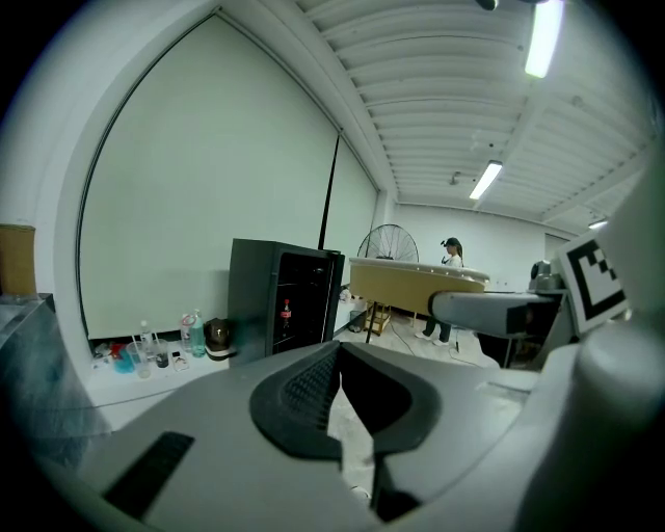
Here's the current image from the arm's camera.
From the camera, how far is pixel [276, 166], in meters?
Roughly 1.047 meters.
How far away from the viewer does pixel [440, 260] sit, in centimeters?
Roughly 320.9 centimeters.
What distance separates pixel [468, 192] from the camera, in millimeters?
Roughly 2609 millimeters.
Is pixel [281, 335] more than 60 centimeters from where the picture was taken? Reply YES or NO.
YES.
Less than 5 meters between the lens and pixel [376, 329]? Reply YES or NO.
YES.
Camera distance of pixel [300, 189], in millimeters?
Roughly 1307 millimeters.
